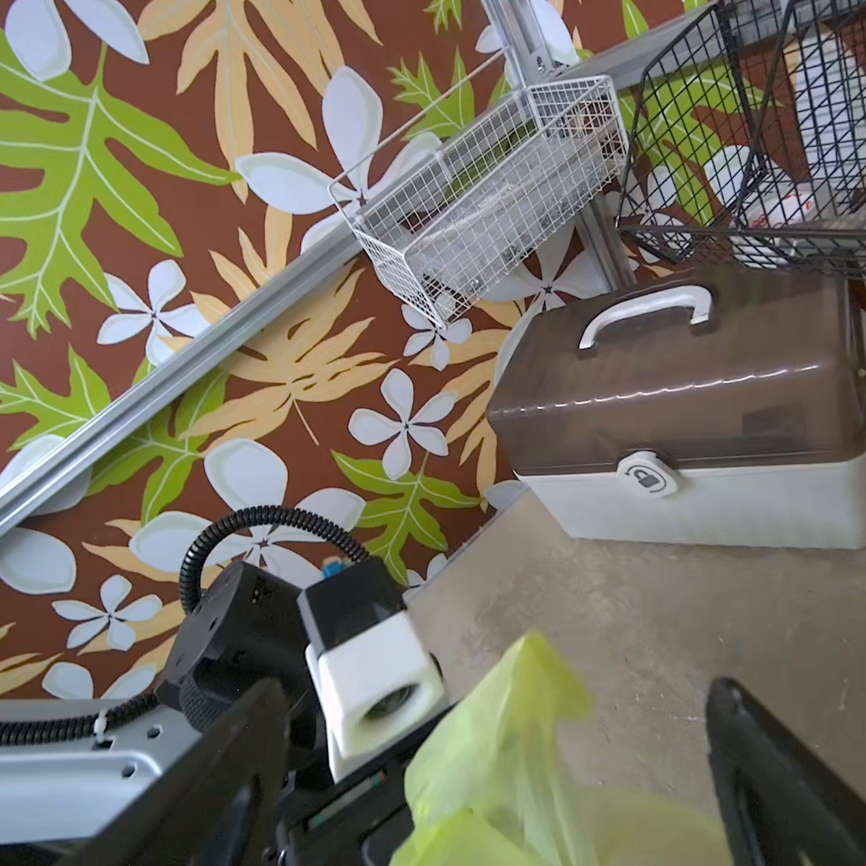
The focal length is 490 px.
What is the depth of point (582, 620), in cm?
53.7
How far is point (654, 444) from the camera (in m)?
0.425
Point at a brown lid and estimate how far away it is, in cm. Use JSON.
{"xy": [737, 389], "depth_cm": 35.7}
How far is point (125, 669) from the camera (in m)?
0.603
